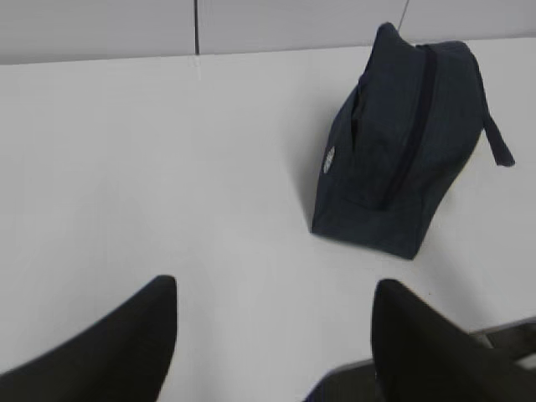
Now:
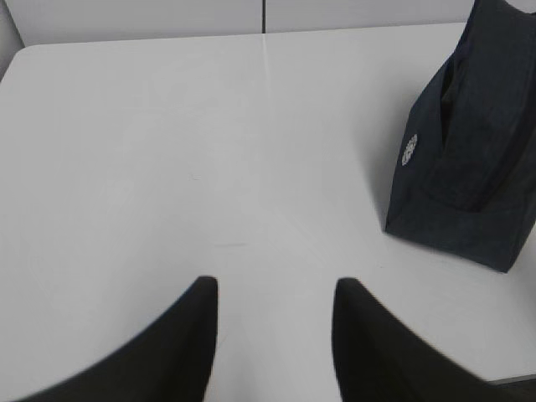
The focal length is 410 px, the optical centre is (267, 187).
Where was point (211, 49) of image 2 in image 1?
[145, 68]
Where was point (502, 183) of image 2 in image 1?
[400, 186]
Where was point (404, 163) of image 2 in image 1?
[325, 171]
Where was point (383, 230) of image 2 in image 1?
[310, 231]
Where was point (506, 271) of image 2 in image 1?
[412, 259]
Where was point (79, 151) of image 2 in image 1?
[15, 169]
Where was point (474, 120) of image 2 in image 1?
[374, 135]
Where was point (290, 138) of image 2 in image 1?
[225, 152]
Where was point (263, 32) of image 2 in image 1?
[197, 53]
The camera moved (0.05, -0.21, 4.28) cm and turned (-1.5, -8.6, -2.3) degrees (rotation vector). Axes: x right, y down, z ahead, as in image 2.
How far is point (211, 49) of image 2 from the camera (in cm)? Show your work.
In image 1: (145, 68)
Lens distortion: small
Corrected for the turn = (145, 68) rotated by (1.5, 8.6, 2.3) degrees = (214, 57)
Shift in y = 57 - 49 = 8 px, too small to triangulate
Depth by eye: about 65.9 cm
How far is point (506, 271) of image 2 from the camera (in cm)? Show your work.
In image 1: (412, 259)
Lens distortion: small
Corrected for the turn = (412, 259) rotated by (1.5, 8.6, 2.3) degrees = (482, 260)
Shift in x = 482 - 506 = -24 px
Pixels from centre = 482 - 267 = 215 px
Depth = (focal length * move right - pixels from centre * move ahead) / shift = (410 * 0.05 - 215 * 4.28) / (-24) = (20.5 - 920.2) / (-24) = -899.7 / (-24) = 37.5 cm
